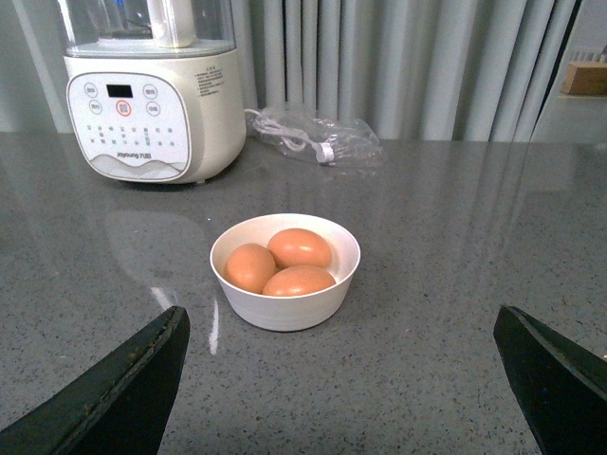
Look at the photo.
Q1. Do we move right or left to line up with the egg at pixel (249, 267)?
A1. Left!

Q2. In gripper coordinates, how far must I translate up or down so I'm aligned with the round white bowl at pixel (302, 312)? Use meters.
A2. Down by 0.115 meters.

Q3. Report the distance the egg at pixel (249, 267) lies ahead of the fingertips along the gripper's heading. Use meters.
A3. About 0.165 meters.

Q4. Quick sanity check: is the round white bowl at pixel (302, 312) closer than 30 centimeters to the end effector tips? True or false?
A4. true

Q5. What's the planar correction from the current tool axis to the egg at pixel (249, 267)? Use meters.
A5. Left by 0.051 meters, then down by 0.101 meters.

